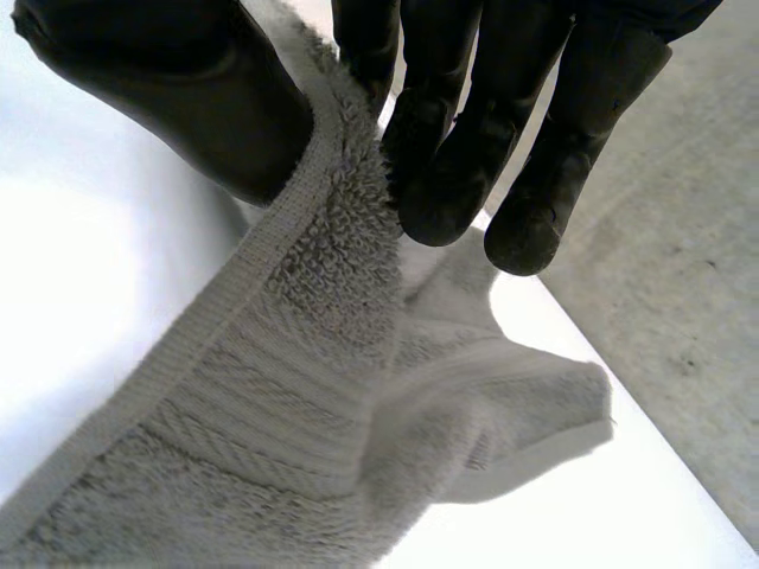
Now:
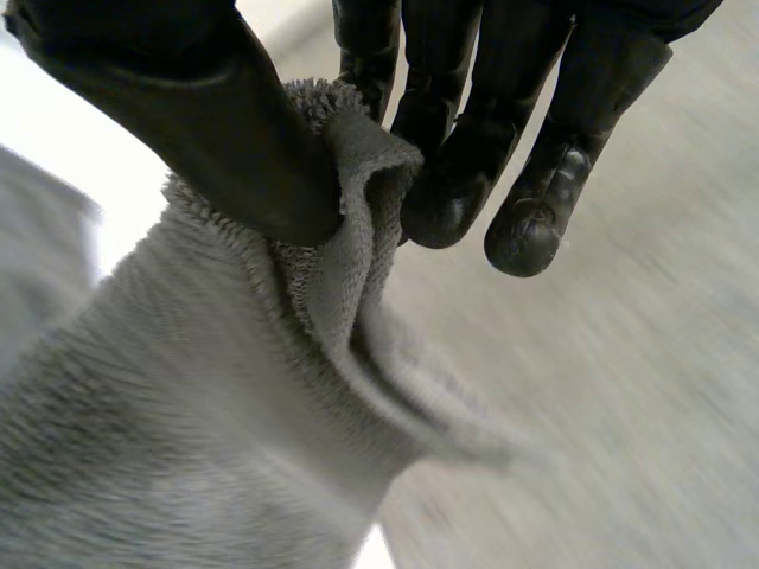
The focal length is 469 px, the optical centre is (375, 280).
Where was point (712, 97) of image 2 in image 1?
out of view
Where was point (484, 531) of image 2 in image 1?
[729, 360]
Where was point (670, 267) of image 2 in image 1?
out of view
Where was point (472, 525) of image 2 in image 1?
[714, 358]
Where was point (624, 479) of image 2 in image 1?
out of view
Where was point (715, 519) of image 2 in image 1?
out of view
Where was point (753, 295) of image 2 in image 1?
out of view
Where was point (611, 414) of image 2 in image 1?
out of view
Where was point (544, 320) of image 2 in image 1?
[747, 139]
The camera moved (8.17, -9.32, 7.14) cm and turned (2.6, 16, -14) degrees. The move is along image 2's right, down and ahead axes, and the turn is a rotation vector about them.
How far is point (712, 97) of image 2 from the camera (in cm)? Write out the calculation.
Match in image 1: out of view, so can't triangulate
Depth ≈ 53.7 cm
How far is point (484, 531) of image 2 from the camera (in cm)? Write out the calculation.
Match in image 1: (729, 360)
Lens distortion: small
With the camera's turn undone = (729, 360) rotated by (-2.6, -16, 14) degrees = (532, 427)
Shift in y = 427 - 531 = -104 px
Pixels from centre = 427 - 280 = 147 px
Depth = (focal length · move down - pixels from centre · move ahead) / shift = (469 · (-9.32) - 147 · 7.14) / (-104) = (-4371.08 - 1049.58) / (-104) = -5420.66 / (-104) = 52.1 cm
